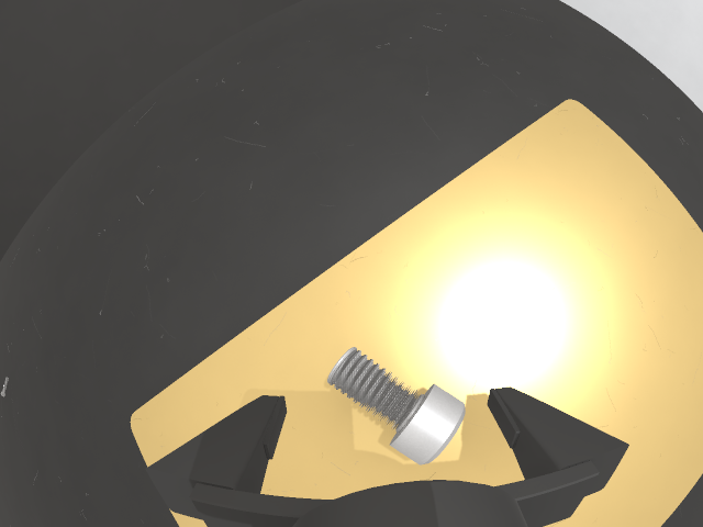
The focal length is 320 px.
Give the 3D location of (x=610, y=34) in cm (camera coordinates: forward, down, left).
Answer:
(19.0, -23.5, -26.6)

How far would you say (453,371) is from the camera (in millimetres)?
134

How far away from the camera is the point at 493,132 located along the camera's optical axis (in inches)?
6.84

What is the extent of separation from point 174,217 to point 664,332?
0.317 meters

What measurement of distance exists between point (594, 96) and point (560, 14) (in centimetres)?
14.0

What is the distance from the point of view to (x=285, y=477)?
0.430ft

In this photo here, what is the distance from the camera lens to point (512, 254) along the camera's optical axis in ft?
0.479

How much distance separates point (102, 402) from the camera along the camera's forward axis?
0.167 meters

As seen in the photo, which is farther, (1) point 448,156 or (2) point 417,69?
(2) point 417,69

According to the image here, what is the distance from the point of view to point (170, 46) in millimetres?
337

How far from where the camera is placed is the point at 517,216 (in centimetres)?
15.1

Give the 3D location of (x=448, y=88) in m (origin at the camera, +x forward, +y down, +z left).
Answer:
(0.192, -0.122, -0.067)

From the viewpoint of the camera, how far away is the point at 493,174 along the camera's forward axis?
162 mm

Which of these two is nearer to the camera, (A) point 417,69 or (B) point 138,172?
(A) point 417,69

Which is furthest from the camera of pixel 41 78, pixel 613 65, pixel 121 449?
pixel 41 78

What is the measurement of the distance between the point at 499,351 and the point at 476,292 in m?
0.030

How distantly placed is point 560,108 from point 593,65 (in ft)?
0.292
